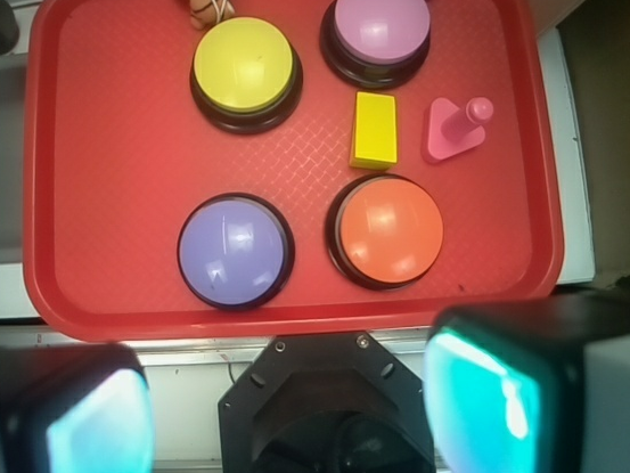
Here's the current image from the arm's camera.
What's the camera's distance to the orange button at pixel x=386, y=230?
10.0 inches
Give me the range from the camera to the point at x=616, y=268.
11.6 inches
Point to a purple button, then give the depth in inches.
x=235, y=252, 9.6 inches
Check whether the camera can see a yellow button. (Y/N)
Y
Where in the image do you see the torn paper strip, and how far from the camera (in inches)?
torn paper strip not found
